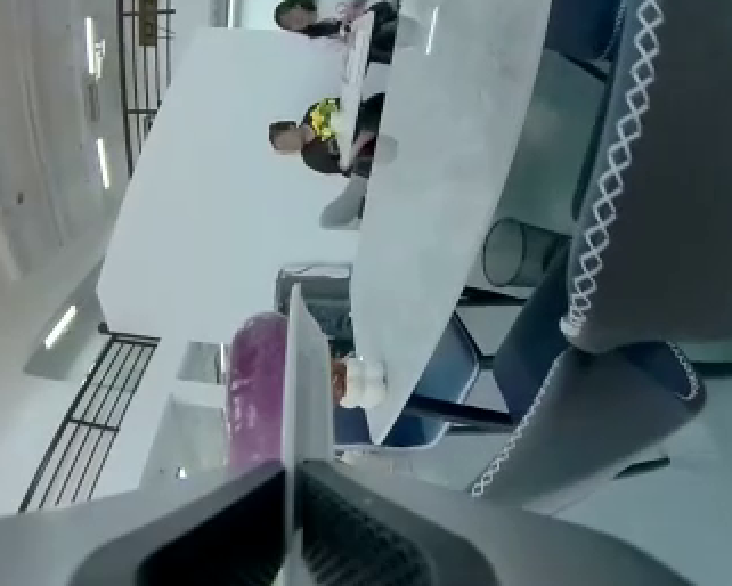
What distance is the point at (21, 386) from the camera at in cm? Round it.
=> 345
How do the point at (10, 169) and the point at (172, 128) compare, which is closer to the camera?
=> point at (172, 128)
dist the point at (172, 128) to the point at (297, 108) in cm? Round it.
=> 131
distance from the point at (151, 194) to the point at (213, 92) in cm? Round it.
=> 136
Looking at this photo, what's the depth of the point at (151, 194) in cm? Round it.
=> 332
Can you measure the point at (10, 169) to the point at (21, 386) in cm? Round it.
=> 393
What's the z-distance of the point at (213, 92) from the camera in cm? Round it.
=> 284
